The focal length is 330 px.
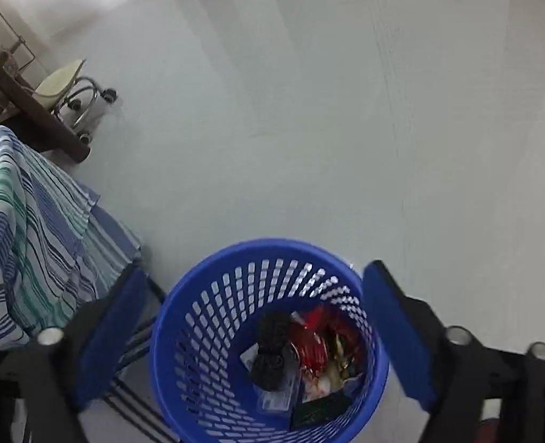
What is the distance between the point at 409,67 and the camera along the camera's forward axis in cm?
76.1

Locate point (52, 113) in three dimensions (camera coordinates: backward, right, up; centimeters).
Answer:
(-94.2, -79.4, 37.4)

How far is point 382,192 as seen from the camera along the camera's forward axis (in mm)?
631

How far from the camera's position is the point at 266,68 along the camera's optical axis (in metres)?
0.934

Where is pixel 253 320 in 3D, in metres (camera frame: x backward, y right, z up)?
(-0.498, -0.028, -0.156)

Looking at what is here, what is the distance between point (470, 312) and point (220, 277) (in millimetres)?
418

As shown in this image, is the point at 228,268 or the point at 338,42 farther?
the point at 338,42

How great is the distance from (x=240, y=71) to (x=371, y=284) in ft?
3.287

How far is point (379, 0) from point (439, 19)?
0.257 meters

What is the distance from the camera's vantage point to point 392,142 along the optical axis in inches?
26.53

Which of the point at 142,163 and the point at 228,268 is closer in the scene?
the point at 228,268

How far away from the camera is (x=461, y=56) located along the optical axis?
0.724 metres

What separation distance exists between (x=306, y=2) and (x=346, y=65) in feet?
1.648

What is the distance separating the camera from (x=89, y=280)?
0.401 meters

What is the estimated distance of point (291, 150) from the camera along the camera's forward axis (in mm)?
751

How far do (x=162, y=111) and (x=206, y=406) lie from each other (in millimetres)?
914

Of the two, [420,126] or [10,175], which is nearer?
[10,175]

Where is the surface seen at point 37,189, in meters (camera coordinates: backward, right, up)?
(-0.333, -0.292, 0.032)

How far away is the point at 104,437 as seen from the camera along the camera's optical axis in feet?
1.756

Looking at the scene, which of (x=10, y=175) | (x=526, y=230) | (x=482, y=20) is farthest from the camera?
(x=482, y=20)

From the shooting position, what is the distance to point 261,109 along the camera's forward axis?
849mm

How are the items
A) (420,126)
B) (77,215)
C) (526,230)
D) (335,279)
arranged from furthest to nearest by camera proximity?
(420,126)
(526,230)
(77,215)
(335,279)

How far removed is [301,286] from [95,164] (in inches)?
34.44
